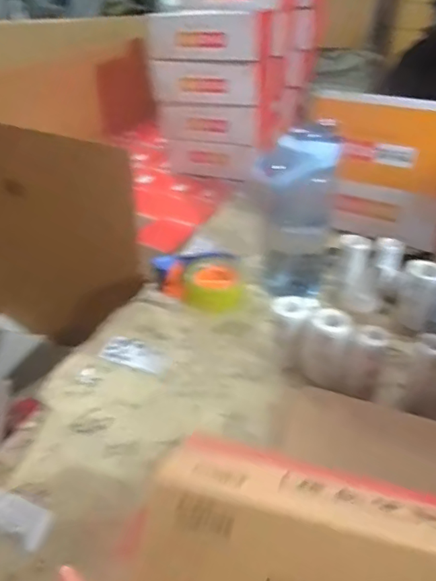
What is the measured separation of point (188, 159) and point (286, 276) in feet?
2.513

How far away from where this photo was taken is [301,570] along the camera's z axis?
1.070ft

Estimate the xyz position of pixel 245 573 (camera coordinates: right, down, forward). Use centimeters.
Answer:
(1.8, 18.2, 33.2)

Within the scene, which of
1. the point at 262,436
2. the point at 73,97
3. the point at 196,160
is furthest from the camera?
the point at 73,97

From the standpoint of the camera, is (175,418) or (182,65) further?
(182,65)

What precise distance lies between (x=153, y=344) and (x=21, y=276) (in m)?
0.578

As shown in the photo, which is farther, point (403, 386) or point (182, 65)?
point (182, 65)

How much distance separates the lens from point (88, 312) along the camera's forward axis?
1.166m

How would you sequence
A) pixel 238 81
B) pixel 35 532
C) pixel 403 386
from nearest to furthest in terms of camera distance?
pixel 35 532
pixel 403 386
pixel 238 81

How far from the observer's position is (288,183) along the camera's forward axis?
2.558 ft

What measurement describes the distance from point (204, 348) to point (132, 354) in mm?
108

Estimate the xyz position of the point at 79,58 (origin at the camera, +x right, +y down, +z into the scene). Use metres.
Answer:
(-0.577, -0.969, 2.059)

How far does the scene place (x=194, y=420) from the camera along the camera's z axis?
2.144ft

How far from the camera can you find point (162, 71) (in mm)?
1425

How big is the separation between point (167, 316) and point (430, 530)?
55.2 centimetres

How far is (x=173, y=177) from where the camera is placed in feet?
5.161

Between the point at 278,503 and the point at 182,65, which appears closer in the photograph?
the point at 278,503

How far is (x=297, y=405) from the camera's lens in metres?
0.653

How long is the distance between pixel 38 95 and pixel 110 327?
168.7 centimetres

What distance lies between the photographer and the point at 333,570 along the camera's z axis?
1.060 feet

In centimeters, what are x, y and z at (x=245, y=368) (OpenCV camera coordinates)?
(3.9, 11.2, 73.3)

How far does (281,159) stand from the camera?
31.50 inches

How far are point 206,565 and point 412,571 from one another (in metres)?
0.128
